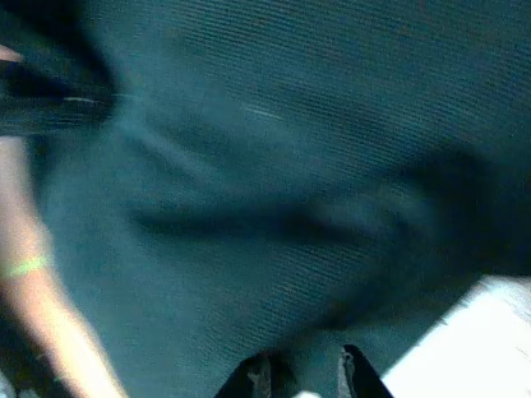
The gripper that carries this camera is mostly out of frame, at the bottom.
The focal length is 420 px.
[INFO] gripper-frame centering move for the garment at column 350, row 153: Right: 1.4 cm; up: 4.0 cm.
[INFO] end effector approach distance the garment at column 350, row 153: 5.0 cm.
